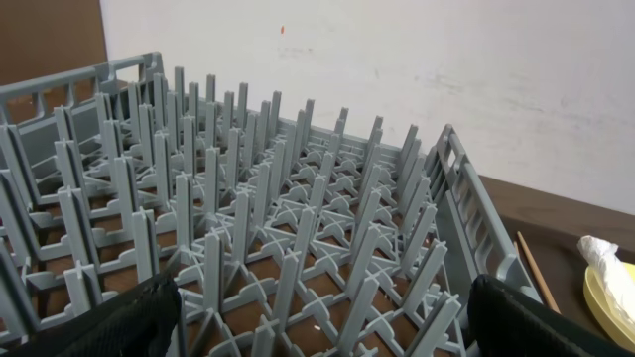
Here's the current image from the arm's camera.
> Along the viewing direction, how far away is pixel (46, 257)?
Pixel (46, 257) sits about 10.4 inches away.
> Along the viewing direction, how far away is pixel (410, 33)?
Pixel (410, 33) sits about 20.4 inches away.
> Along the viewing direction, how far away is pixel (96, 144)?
Pixel (96, 144) sits about 16.0 inches away.
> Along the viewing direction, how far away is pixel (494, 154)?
Pixel (494, 154) sits about 22.9 inches away.
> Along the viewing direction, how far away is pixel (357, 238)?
Pixel (357, 238) sits about 12.8 inches away.
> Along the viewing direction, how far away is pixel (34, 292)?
Pixel (34, 292) sits about 9.5 inches away.
